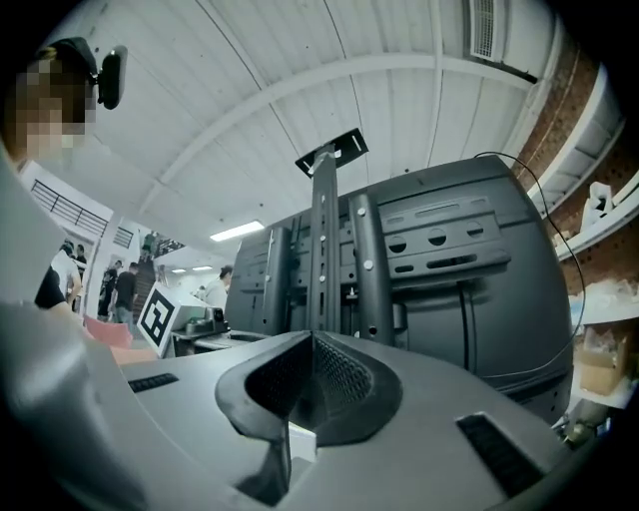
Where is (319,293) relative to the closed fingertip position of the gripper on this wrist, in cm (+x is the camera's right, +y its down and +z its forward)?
(1.2, 2.0, 18.8)

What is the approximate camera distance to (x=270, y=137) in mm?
1294

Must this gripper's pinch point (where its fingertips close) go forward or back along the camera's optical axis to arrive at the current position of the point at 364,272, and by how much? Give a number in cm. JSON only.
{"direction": "forward", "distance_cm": 10.7}

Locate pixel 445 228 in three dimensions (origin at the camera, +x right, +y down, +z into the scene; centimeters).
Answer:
(21.2, -4.7, 20.3)

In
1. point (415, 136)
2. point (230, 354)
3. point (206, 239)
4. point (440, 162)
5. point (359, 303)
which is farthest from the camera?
point (206, 239)

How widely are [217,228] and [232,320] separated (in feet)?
10.04

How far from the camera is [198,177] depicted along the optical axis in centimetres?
162.3

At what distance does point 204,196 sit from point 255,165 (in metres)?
1.09

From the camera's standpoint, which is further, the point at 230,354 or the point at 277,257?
the point at 277,257

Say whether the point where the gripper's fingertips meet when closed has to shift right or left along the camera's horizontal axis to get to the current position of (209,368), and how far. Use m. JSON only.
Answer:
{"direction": "left", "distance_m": 0.041}

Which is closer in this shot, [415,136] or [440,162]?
[415,136]

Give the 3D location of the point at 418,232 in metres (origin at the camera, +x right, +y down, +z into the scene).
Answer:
(0.174, -0.042, 0.227)

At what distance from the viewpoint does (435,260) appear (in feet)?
0.66

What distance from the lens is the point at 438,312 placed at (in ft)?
0.76

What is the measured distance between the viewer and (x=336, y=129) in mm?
1230

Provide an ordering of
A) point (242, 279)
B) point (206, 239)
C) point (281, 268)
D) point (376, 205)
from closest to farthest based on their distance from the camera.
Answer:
point (376, 205), point (281, 268), point (242, 279), point (206, 239)

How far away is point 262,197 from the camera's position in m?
2.17

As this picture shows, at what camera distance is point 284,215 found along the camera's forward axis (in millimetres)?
2620

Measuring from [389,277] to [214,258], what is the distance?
589.2cm

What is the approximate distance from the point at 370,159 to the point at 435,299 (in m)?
1.83

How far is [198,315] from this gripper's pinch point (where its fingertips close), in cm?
15.4

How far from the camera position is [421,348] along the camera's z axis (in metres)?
0.22

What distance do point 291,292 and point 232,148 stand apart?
1851mm

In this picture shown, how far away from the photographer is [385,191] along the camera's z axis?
16.19 inches

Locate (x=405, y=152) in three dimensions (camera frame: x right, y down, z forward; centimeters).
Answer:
(102.0, -119.1, 138.3)

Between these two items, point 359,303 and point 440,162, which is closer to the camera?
point 359,303

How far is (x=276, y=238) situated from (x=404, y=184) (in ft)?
1.29
